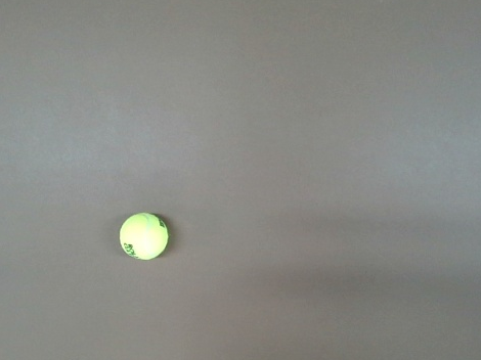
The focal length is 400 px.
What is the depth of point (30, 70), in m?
0.571
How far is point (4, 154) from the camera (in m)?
0.589
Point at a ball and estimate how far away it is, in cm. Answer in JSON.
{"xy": [142, 233], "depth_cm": 55.4}
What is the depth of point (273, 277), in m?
0.620
